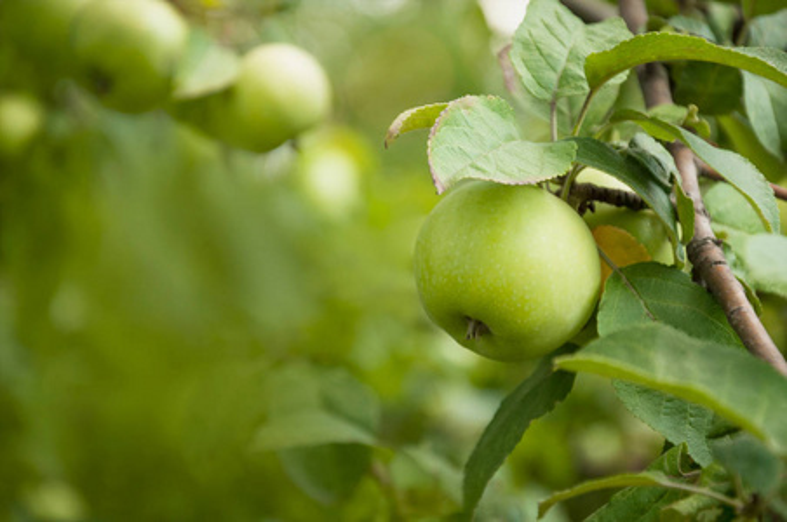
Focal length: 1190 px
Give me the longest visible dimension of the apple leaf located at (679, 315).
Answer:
approx. 8.1 centimeters
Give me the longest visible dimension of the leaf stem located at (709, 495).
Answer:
approx. 2.8 centimeters
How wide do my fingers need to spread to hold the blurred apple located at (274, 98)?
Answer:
approx. 7.6 centimeters
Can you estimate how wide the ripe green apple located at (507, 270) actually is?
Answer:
approx. 7.4 centimeters
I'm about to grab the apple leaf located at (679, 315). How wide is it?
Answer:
approx. 5.1 centimeters
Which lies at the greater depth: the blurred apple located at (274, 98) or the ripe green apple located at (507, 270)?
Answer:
the blurred apple
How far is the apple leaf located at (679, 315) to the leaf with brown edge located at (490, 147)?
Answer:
approx. 10.3 centimeters
